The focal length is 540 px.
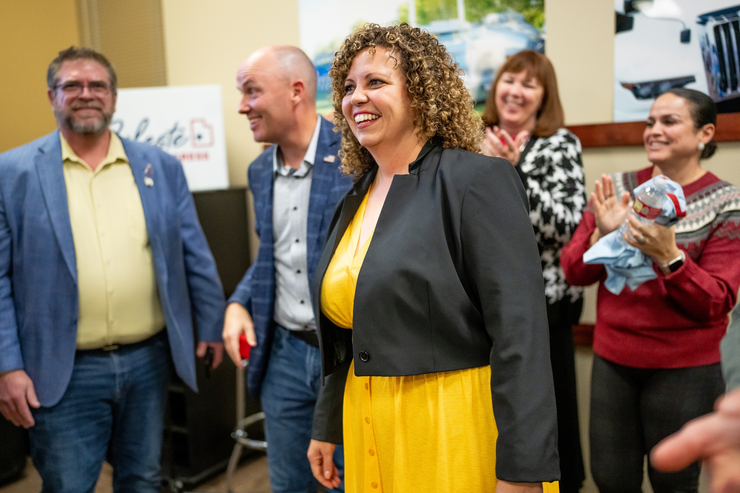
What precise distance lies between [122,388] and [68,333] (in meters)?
0.28

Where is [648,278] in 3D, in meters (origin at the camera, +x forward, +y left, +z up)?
(1.71, -0.89, -0.10)

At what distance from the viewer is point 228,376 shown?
329cm

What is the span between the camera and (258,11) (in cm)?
359

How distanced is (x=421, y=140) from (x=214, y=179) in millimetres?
2413

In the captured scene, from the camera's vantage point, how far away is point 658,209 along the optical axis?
1.56 m

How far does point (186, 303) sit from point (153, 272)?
0.61 ft

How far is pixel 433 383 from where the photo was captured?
45.1 inches

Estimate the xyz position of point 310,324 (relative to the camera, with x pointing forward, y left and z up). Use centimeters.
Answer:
(187, 21, -27)

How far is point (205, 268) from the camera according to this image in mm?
2213

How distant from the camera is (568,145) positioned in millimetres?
2123

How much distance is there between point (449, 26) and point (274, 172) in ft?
4.75

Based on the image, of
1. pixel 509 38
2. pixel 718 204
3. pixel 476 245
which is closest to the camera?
pixel 476 245

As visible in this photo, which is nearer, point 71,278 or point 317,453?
point 317,453

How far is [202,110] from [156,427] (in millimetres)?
2024

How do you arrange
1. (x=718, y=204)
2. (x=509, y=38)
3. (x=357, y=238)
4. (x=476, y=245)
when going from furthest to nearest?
(x=509, y=38), (x=718, y=204), (x=357, y=238), (x=476, y=245)

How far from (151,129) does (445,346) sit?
2.87m

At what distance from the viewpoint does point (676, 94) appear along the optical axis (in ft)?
6.07

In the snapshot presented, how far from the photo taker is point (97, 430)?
1.94 metres

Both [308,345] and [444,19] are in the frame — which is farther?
[444,19]

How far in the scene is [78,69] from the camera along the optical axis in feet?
6.50

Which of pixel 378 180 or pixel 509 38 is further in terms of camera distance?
pixel 509 38

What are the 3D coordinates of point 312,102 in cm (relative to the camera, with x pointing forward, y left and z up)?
(203, 22, 55)
